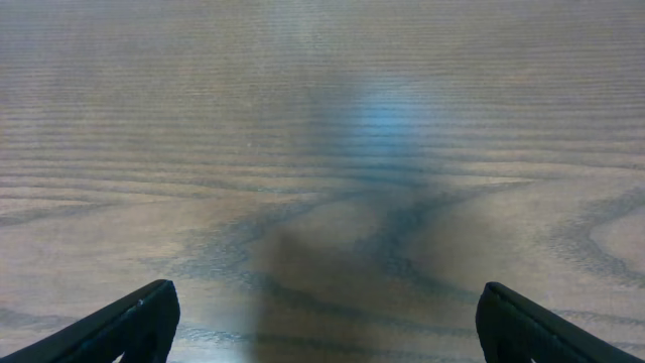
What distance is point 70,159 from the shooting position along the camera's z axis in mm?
208

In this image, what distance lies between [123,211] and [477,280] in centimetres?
20.6

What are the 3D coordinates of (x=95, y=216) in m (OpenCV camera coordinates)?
(-0.137, 0.020, 0.193)

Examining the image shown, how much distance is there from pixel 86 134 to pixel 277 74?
0.133 m

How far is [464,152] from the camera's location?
0.668ft

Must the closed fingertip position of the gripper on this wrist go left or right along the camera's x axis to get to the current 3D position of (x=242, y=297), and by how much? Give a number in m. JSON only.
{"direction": "left", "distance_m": 0.043}

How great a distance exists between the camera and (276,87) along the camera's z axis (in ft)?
0.740

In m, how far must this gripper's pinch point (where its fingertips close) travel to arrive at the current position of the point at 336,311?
0.083

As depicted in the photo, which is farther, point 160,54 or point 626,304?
point 160,54

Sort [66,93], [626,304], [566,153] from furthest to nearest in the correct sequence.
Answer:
[66,93] > [566,153] > [626,304]

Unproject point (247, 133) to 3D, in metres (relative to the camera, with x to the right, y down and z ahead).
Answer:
(-0.050, -0.032, 0.212)

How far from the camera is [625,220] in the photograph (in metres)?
0.186

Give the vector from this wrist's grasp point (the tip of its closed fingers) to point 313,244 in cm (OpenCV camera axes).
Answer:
(-0.5, 0.1, 8.9)

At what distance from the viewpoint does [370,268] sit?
0.179 metres

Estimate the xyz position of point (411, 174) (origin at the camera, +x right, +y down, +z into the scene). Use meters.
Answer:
(0.052, -0.005, 0.199)

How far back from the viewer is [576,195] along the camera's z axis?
0.630 feet

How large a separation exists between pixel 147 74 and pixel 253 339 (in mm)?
193

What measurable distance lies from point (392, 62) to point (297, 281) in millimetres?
162

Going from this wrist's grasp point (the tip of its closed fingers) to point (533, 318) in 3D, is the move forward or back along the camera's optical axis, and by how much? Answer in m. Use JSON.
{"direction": "back", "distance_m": 0.024}

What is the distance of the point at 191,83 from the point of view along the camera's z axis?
22.9cm

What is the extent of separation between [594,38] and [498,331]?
0.849 ft

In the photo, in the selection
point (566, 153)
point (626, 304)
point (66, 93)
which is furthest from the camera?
point (66, 93)

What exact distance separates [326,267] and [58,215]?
0.163 metres

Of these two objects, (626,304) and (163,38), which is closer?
(626,304)

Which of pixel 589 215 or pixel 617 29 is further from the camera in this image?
pixel 617 29

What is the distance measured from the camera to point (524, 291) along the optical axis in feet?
0.566

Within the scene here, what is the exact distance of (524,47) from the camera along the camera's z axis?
0.235m
